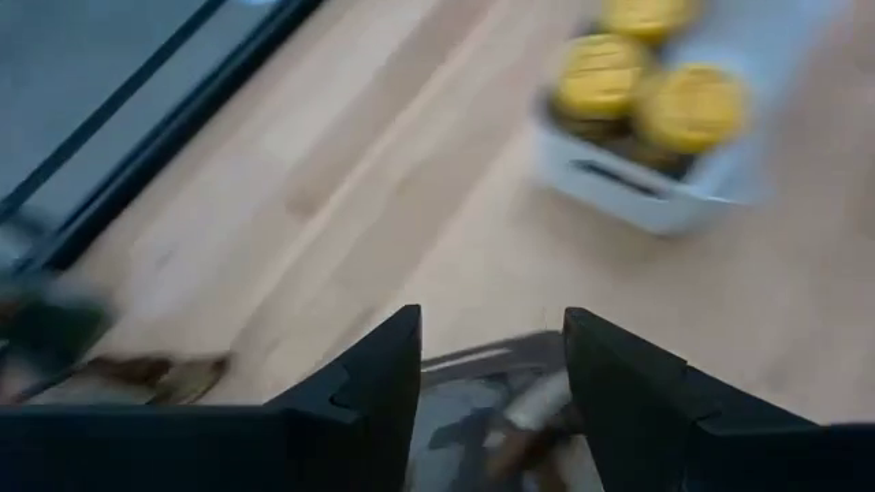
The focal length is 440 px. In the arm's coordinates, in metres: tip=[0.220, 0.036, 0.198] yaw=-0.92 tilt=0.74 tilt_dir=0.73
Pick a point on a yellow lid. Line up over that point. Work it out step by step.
Yellow lid: pixel (606, 62)
Going straight down, the gripper lands at: (481, 392)
Offset right in the picture ≈ 0.075 m
Offset up in the picture ≈ 0.164 m
Picture right, in the arm's axes = (cos(yaw), sin(yaw)) = (cos(-0.92), sin(-0.92)) = (0.606, -0.796)
Picture up, in the arm's axes = (-sin(yaw), cos(yaw)) = (0.796, 0.606)
Move = offset right × picture right + offset up × picture up = 0.075 × (0.606, -0.796) + 0.164 × (0.796, 0.606) = (0.176, 0.040) m
New position = tip + move = (0.220, 0.036) + (0.176, 0.040) = (0.396, 0.076) m
Length of the move = √(0.176² + 0.040²) = 0.180 m
Already lined up (within 0.02 m)? 0.180 ≥ 0.02, so no
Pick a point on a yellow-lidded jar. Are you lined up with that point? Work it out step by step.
Yellow-lidded jar: pixel (643, 19)
Going straight down, the gripper lands at: (481, 392)
Offset right in the picture ≈ 0.099 m
Offset up in the picture ≈ 0.192 m
Picture right, in the arm's axes = (cos(yaw), sin(yaw)) = (cos(-0.92), sin(-0.92)) = (0.606, -0.796)
Picture up, in the arm's axes = (-sin(yaw), cos(yaw)) = (0.796, 0.606)
Move = offset right × picture right + offset up × picture up = 0.099 × (0.606, -0.796) + 0.192 × (0.796, 0.606) = (0.213, 0.038) m
New position = tip + move = (0.220, 0.036) + (0.213, 0.038) = (0.433, 0.074) m
Length of the move = √(0.213² + 0.038²) = 0.216 m
Lined up (within 0.02 m)? 0.216 ≥ 0.02, so no
